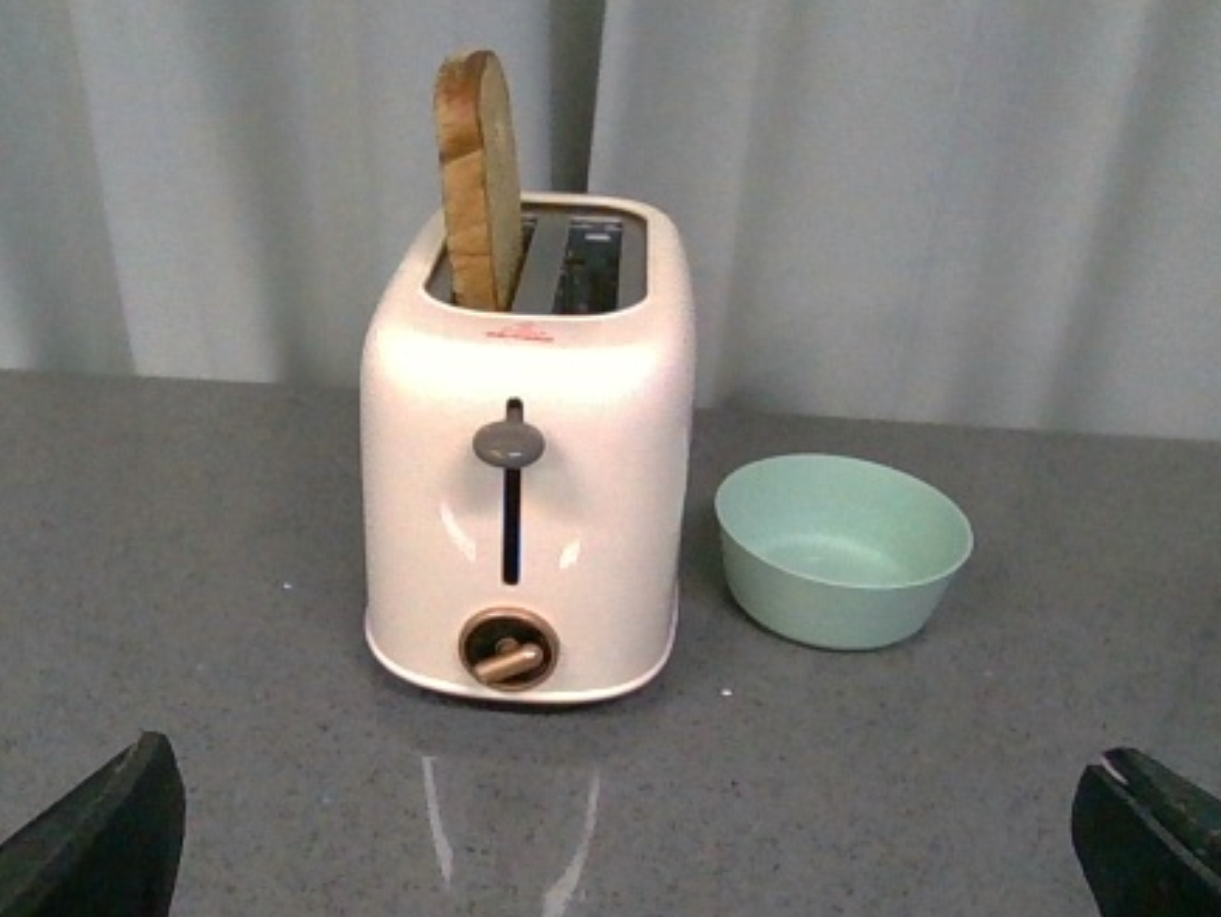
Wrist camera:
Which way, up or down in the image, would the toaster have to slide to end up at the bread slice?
Up

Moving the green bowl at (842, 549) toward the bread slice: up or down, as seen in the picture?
Up

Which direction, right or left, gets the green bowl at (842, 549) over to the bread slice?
Left

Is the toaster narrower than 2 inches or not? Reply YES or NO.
NO

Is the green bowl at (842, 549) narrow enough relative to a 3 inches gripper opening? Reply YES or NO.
NO

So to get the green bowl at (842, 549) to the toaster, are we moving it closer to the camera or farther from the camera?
Closer

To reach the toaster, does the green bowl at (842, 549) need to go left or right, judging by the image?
Left

